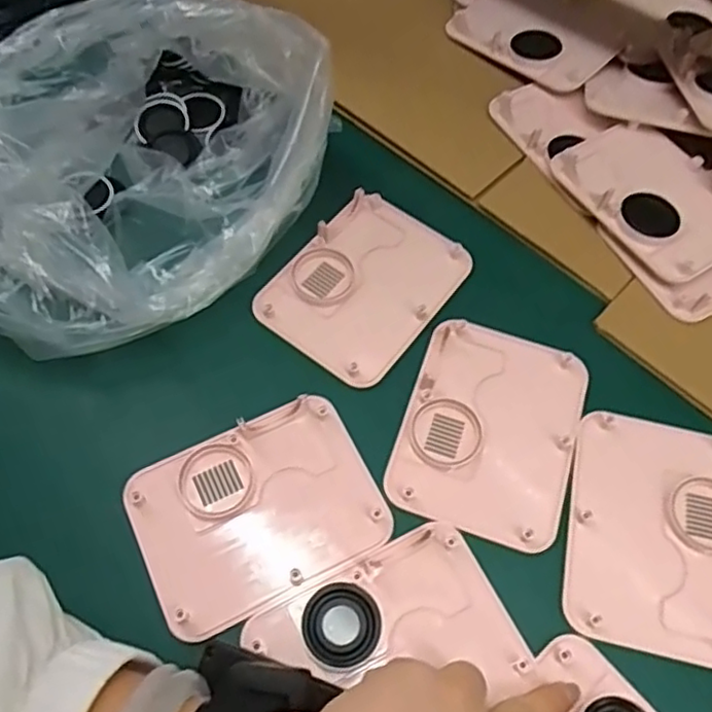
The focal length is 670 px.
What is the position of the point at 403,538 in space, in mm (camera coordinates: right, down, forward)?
(26, 98, 359)

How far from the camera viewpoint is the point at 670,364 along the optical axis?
415 mm

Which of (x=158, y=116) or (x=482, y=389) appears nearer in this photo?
(x=482, y=389)

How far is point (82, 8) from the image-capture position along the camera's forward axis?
424 mm

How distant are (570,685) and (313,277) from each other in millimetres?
273

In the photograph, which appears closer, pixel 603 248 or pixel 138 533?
pixel 138 533

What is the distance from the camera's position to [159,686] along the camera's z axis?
0.251 meters

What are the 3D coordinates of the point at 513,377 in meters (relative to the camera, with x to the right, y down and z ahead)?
(0.096, 0.013, 0.409)

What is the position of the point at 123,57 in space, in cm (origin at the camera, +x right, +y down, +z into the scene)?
(-15.3, -19.7, 44.2)

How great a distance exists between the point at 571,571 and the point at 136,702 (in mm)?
223

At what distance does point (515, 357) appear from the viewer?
41.5cm

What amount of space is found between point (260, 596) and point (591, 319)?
10.29 inches

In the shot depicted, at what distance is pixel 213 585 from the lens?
0.345m

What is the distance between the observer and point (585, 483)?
1.233 ft

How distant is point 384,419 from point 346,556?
0.267ft

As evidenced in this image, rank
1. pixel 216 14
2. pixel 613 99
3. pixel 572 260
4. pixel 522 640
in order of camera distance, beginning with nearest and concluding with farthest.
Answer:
pixel 522 640 → pixel 216 14 → pixel 572 260 → pixel 613 99

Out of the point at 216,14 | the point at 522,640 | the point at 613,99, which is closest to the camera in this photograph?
the point at 522,640

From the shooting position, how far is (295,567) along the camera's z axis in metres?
0.351

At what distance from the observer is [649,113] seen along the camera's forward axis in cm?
49.3

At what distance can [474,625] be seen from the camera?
339mm

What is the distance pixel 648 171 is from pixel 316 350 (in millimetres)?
261

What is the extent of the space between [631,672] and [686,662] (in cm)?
2.9

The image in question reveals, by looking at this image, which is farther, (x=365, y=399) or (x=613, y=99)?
(x=613, y=99)
